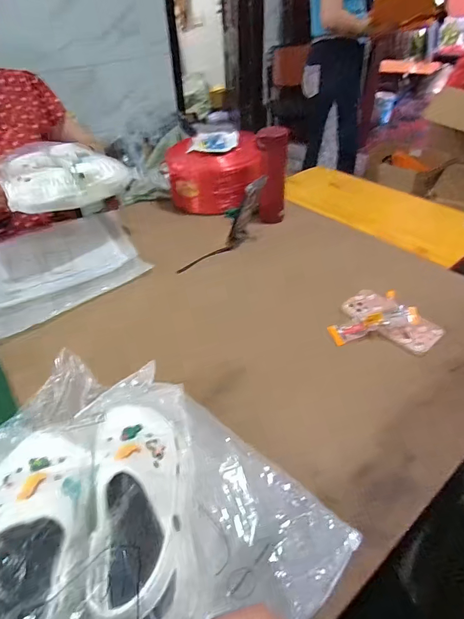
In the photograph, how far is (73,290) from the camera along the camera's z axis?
761mm

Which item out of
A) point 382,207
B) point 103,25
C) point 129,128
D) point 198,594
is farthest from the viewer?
point 129,128

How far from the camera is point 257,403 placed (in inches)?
22.73

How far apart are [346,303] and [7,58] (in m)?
1.961

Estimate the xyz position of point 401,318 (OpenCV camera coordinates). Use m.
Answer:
(0.279, 0.015, 0.623)

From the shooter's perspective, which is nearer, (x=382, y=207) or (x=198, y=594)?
(x=198, y=594)

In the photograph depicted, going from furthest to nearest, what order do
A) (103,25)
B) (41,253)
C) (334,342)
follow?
(103,25) → (41,253) → (334,342)

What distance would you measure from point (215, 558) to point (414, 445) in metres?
0.291

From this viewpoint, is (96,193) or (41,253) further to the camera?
(41,253)

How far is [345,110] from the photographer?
5.190 ft

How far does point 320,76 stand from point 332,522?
1644 millimetres

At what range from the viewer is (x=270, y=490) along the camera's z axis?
455 millimetres

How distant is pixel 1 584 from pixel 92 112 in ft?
7.629

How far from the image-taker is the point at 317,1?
4.666 ft

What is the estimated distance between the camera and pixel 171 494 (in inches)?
15.72

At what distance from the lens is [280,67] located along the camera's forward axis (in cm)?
236.6

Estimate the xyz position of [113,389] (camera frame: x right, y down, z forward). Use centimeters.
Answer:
(-17.6, 11.9, 56.5)

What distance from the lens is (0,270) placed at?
0.810 meters

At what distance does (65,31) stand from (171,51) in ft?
2.114

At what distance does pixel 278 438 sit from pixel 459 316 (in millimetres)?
395

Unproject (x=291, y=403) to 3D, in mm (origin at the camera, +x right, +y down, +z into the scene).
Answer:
(89, 141, 569)

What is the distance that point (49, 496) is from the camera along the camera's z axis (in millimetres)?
378
